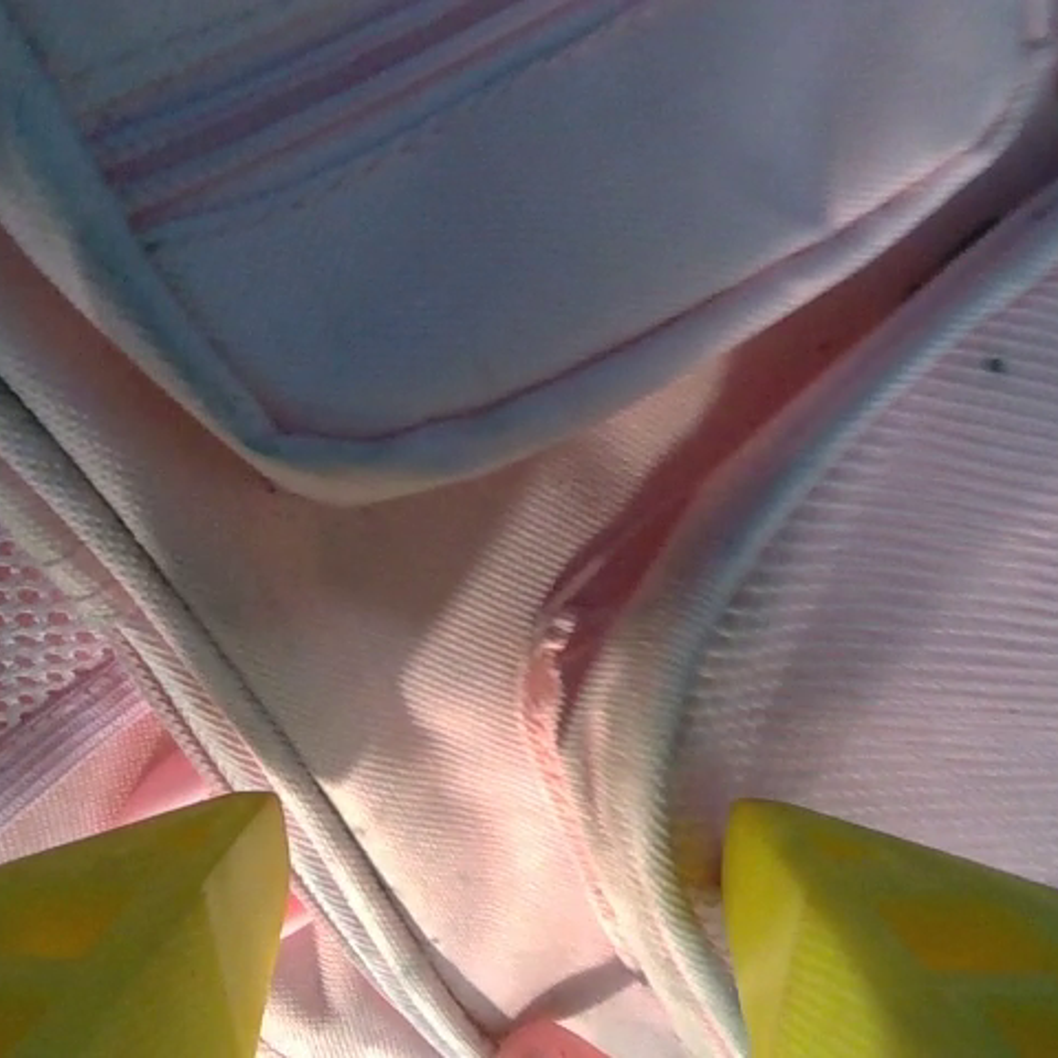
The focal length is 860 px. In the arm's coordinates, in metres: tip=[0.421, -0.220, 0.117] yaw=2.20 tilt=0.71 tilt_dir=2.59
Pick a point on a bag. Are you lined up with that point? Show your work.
Bag: at (450, 331)
Spot straight below the gripper: (418, 780)
Gap right in the image ≈ -0.001 m
Gap up in the image ≈ 0.054 m
Image right, in the arm's axes = (cos(yaw), sin(yaw)) = (cos(2.20), sin(2.20)) = (-0.589, 0.808)
Image up, in the arm's axes = (-sin(yaw), cos(yaw)) = (-0.808, -0.589)
Move = gap right × image right + gap up × image up = -0.001 × (-0.589, 0.808) + 0.054 × (-0.808, -0.589) = (-0.043, -0.033) m
Goal = tip + move = (0.421, -0.220) + (-0.043, -0.033) = (0.378, -0.253) m
Length of the move = √((-0.043)² + (-0.033)²) = 0.054 m
Lined up (within 0.02 m)? 0.054 ≥ 0.02, so no
